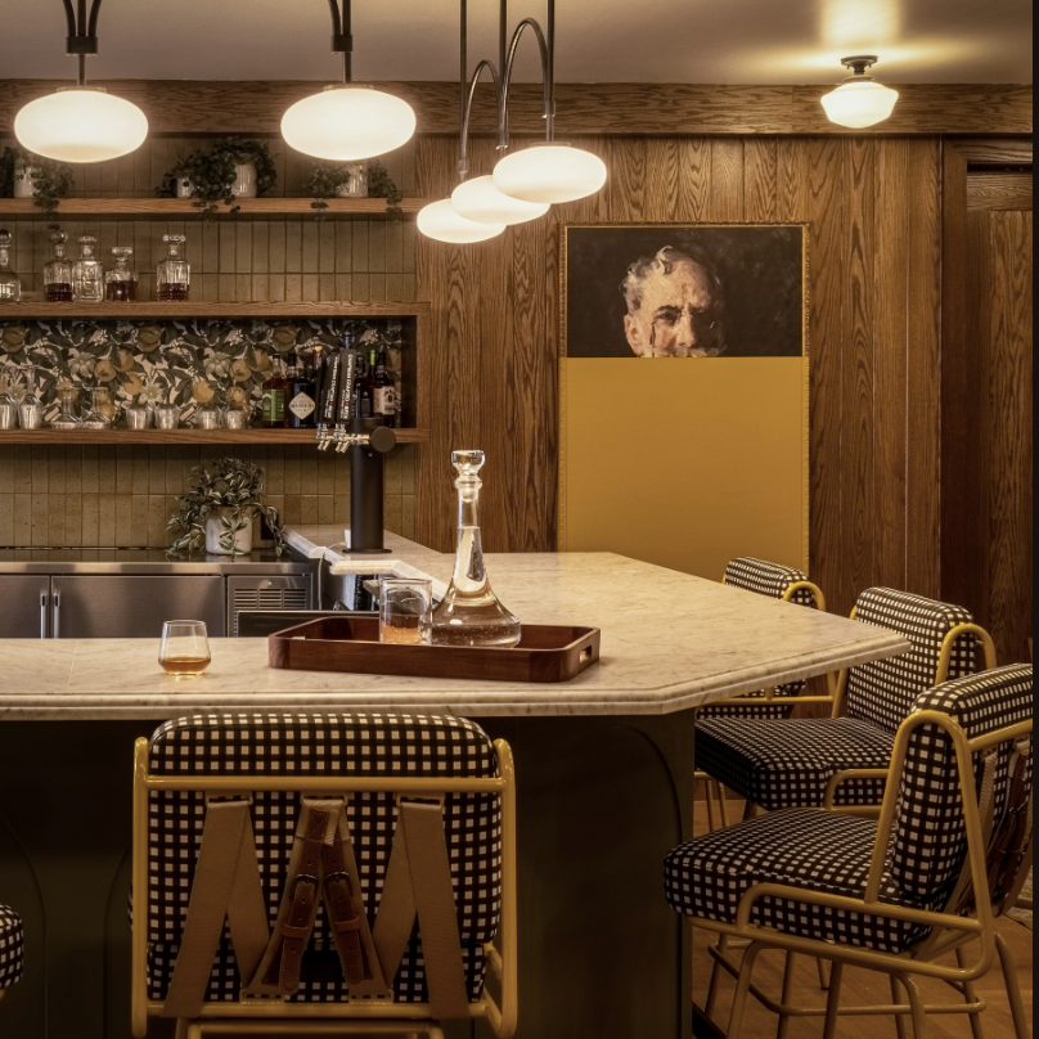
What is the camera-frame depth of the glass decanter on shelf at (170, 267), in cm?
493.4
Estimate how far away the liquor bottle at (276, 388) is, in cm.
497.7
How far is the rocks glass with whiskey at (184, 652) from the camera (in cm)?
192.0
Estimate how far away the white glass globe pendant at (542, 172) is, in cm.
242.2
